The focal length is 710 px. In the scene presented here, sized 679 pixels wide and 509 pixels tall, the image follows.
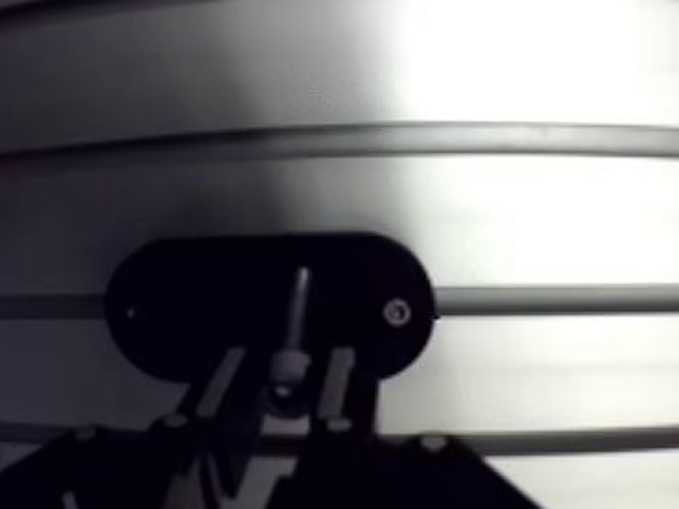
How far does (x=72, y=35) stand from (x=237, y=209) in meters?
0.080

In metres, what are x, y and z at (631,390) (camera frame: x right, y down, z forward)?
(0.095, 0.044, 0.215)

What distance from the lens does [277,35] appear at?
0.203m

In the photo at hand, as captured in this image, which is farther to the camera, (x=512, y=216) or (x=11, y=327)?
(x=11, y=327)

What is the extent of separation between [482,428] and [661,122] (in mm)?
113

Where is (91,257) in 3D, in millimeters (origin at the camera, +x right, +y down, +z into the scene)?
(-83, 0, 226)

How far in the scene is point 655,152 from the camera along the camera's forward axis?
20.4 cm

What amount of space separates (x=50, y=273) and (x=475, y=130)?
0.148 m

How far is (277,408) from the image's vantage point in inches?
6.56

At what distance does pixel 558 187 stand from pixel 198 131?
0.110m

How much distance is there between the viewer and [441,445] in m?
0.125

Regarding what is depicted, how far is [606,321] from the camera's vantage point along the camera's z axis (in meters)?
0.211

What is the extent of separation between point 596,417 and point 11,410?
0.212m

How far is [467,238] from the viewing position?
0.210 meters

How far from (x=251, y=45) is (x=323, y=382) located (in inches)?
4.18

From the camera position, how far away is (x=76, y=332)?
0.765ft

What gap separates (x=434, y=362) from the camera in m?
0.220

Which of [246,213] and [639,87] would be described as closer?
[639,87]

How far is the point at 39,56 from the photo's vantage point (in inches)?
8.38

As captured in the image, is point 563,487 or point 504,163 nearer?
point 504,163

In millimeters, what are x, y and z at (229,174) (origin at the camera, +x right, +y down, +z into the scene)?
(-34, -25, 214)
